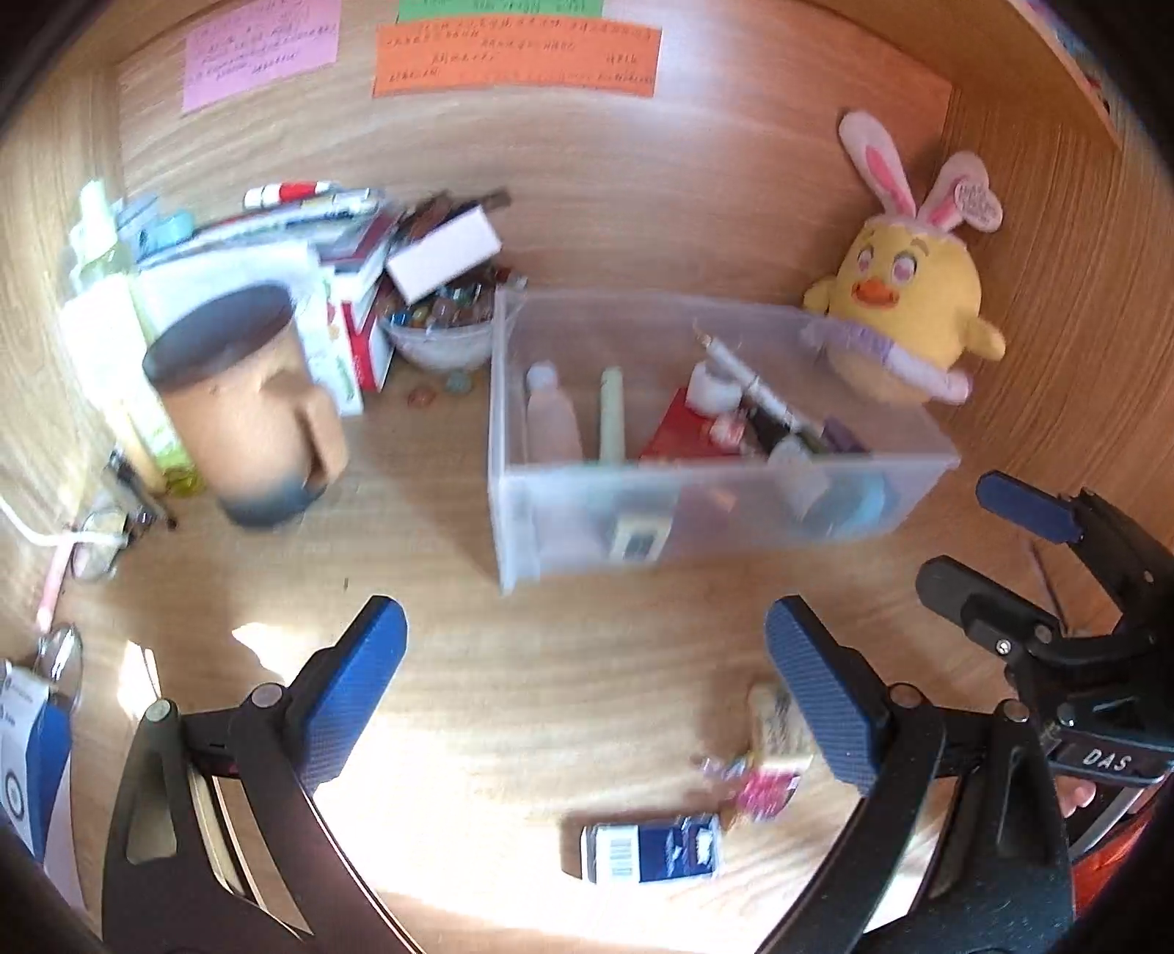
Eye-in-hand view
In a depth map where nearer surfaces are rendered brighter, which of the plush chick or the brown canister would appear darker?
the plush chick
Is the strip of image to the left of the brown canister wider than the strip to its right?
no
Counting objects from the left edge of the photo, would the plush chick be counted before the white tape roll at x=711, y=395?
no
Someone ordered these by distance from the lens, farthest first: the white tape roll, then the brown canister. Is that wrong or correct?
correct
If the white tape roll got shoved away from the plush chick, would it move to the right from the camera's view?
no
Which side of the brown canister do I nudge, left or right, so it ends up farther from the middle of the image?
right
